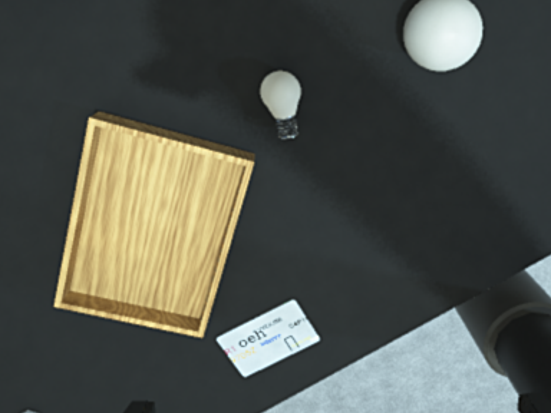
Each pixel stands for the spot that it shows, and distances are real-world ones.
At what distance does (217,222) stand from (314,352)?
0.555 feet

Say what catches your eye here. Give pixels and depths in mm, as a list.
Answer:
- card (269,339): 480 mm
- ball (442,32): 310 mm
- tray (151,224): 427 mm
- bulb (281,101): 354 mm

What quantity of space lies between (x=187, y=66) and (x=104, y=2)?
76 millimetres

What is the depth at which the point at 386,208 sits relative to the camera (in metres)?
0.425

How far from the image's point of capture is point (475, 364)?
163.5 centimetres

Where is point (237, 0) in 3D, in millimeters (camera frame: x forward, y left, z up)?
(353, 29, 158)

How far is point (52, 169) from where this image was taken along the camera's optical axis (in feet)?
1.342

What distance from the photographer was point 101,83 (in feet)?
1.245

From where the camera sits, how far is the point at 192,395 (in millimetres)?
508

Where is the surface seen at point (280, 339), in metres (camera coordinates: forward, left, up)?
(0.480, -0.006, -0.127)

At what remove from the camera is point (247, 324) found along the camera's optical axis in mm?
473

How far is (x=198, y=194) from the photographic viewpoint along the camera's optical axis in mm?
415

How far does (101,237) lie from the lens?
432 mm
